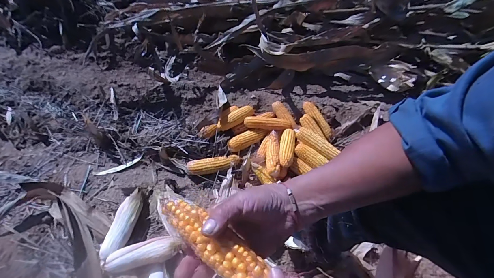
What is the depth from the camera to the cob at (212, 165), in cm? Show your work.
Opposite edges: (185, 168), (238, 161)
True size across the view ≈ 18.8 cm
Size in pixels = √((238 − 185)² + (168 − 161)²) = 53 px
Focal length ≈ 250 px
Depth = focal length × true size / size in pixels = 250 × 18.8 / 53 = 88.7 cm
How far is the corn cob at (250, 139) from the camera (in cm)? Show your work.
Opposite edges: (228, 149), (267, 130)
True size across the view ≈ 16.2 cm
Size in pixels = √((267 − 228)² + (149 − 130)²) = 43 px
Depth = focal length × true size / size in pixels = 250 × 16.2 / 43 = 94.2 cm
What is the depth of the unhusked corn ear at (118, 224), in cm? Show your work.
Opposite edges: (138, 187), (104, 260)
True size across the view ≈ 24.3 cm
Size in pixels = √((138 − 104)² + (260 − 187)²) = 81 px
Depth = focal length × true size / size in pixels = 250 × 24.3 / 81 = 75.0 cm
